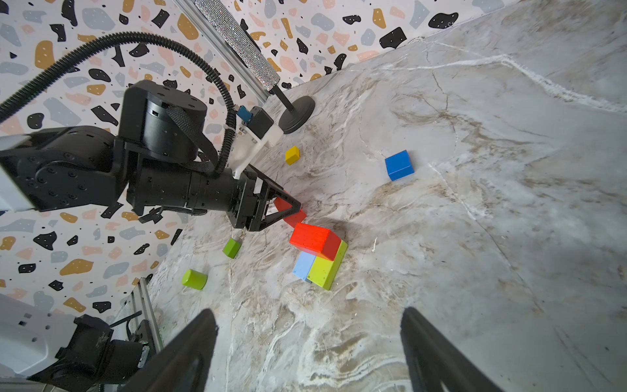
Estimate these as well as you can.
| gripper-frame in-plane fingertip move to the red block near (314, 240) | 1.0 cm to the right and 8.1 cm down |
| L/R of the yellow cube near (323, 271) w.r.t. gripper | right |
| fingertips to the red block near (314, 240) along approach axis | 15.5 cm |
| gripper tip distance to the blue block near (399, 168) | 23.9 cm |
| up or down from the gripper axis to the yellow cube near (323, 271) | down |
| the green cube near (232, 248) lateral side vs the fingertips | left |
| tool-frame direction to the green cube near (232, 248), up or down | down |
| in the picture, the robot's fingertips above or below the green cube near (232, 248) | below |
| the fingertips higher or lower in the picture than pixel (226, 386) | higher |
